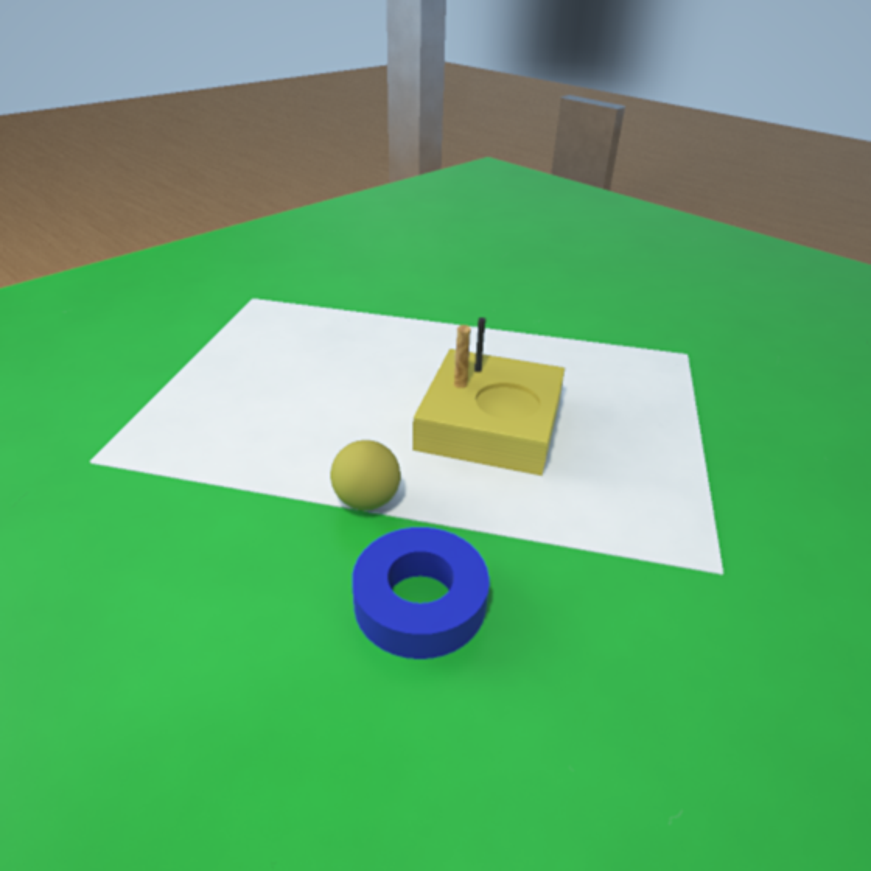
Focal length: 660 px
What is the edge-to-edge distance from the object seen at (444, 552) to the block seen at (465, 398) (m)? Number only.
0.079

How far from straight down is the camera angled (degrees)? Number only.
53

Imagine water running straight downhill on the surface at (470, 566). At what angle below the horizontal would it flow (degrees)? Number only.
0

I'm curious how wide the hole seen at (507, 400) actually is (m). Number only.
0.042

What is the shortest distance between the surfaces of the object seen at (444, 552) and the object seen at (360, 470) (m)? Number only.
0.025

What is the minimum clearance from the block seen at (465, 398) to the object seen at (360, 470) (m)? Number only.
0.034

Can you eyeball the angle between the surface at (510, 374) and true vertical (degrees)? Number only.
90

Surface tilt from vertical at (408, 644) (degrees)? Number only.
0

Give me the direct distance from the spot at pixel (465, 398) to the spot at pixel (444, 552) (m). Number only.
0.125

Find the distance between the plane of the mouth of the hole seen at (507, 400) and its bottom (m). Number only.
0.004

